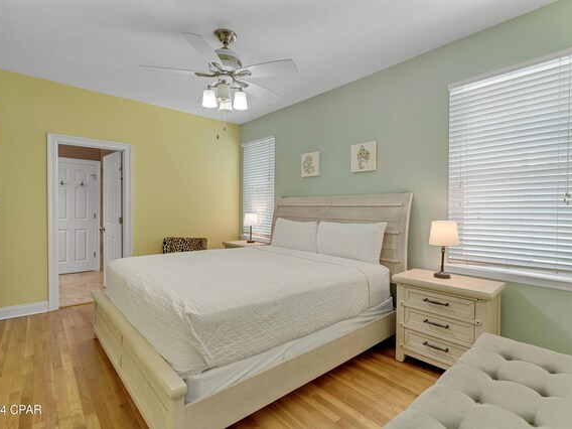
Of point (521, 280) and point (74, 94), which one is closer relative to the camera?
point (521, 280)

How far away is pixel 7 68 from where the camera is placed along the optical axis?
3.28 metres

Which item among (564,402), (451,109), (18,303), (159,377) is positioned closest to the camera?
(564,402)

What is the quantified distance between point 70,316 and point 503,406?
393 centimetres

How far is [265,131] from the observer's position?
15.5 feet

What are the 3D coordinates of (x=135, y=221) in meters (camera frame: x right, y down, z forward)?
(-2.02, 0.09, 4.25)

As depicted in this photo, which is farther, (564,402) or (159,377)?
(159,377)

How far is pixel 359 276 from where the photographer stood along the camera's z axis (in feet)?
7.95

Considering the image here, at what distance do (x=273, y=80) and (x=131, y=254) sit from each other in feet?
9.48

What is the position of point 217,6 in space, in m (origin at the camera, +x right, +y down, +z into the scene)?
(-0.48, -1.46, 2.21)

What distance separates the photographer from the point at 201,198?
487 cm

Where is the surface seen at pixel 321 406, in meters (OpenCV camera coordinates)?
(0.22, 1.19, 1.94)

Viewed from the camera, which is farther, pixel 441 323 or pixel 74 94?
pixel 74 94

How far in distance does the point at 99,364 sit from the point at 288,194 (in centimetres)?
280

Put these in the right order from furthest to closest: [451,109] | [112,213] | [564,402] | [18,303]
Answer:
[112,213] → [18,303] → [451,109] → [564,402]

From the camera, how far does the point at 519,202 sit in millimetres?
2287

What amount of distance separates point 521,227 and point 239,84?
8.00 ft

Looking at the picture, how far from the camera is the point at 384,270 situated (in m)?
2.69

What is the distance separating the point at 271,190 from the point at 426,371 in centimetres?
307

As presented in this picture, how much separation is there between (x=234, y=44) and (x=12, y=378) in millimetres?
3026

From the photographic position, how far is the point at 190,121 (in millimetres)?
4681

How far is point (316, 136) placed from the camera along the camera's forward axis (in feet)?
12.8

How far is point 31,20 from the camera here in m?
2.41
